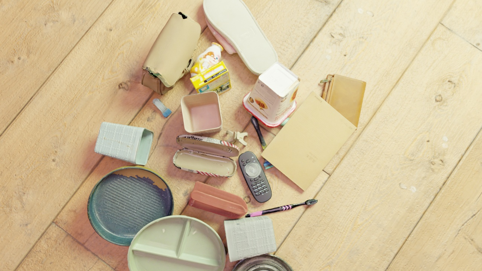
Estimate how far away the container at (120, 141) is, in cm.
86.3
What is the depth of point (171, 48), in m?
0.81
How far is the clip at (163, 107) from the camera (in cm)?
90.9
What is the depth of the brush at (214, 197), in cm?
85.5
